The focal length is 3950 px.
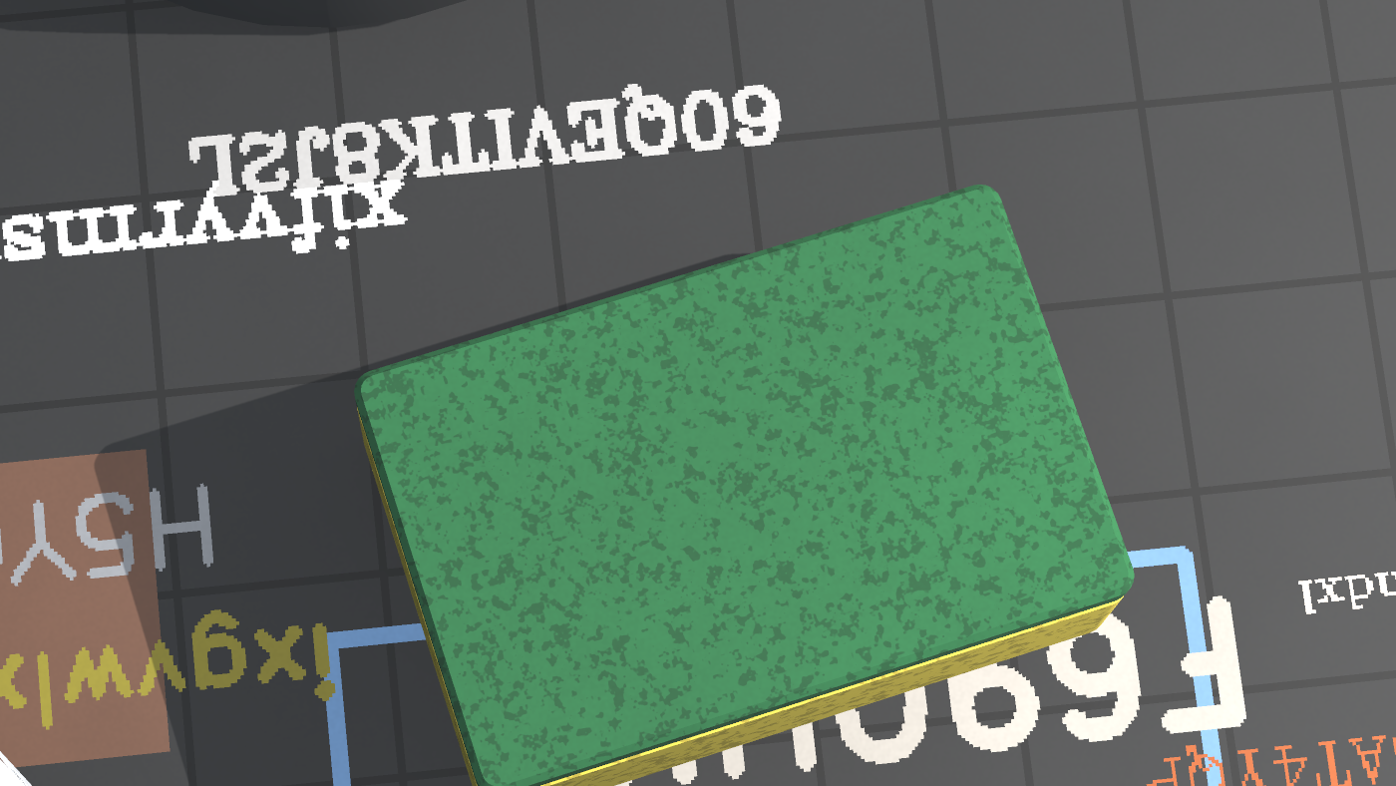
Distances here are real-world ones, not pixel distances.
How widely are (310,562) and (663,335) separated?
0.067 metres

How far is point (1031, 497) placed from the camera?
1.857ft

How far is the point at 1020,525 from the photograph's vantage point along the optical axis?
22.25 inches

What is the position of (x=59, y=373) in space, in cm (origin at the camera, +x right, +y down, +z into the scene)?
(-9.7, -0.3, 59.9)

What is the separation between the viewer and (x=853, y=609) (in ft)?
1.841

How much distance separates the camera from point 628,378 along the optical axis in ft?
1.863

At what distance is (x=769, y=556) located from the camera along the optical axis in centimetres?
56.3

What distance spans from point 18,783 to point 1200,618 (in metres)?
0.198

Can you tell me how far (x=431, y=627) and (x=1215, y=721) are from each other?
0.399 feet

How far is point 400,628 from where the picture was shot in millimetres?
592

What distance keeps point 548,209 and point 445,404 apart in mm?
53

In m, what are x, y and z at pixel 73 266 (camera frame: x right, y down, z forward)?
(-0.095, -0.019, 0.603)

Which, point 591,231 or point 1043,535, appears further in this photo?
point 591,231

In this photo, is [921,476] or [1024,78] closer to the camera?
[921,476]

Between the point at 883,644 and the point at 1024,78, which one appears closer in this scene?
the point at 883,644

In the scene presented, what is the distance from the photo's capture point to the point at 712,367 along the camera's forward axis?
0.569m

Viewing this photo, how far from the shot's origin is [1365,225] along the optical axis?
0.612m

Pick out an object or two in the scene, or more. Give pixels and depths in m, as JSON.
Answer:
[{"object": "sponge", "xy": [743, 498], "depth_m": 0.564}]
